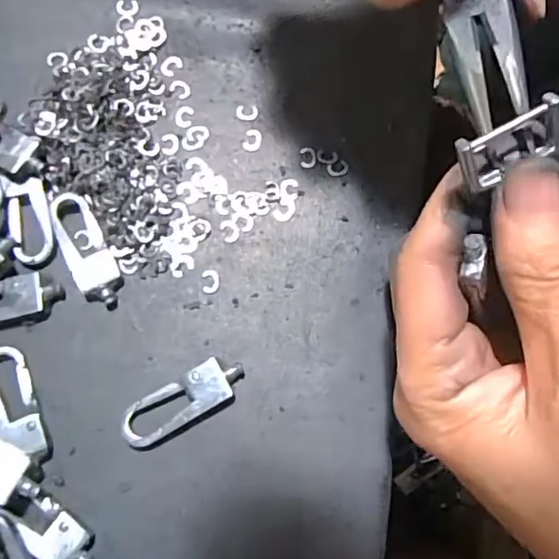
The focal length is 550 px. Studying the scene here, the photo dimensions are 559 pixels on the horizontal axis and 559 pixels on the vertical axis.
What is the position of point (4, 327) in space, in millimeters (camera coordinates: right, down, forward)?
(-96, 17, 194)

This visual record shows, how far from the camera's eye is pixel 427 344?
15.2 centimetres

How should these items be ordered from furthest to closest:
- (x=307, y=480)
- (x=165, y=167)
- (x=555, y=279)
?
(x=165, y=167) → (x=307, y=480) → (x=555, y=279)

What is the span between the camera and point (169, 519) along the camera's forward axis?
0.600 feet

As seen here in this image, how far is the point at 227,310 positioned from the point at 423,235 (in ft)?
0.252

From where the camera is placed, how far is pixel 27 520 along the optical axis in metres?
0.175

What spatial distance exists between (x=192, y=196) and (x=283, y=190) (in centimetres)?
3.4

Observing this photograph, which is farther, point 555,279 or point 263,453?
point 263,453

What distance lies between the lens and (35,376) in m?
0.190

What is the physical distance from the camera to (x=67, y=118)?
0.673ft

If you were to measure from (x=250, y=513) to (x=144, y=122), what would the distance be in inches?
5.83

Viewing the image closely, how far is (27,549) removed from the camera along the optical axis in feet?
0.560

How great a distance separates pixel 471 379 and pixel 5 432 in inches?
5.76

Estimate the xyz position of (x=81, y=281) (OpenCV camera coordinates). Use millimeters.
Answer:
(-70, 1, 195)

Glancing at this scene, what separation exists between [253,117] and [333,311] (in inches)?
3.24

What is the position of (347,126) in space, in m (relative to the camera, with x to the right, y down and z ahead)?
(0.026, -0.059, 0.214)

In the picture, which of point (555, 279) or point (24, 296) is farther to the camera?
point (24, 296)

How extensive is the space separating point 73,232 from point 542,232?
6.13 inches

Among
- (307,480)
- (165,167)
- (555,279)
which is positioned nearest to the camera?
(555,279)

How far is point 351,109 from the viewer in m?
0.215

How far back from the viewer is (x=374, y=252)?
0.204 m

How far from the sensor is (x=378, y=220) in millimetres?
206
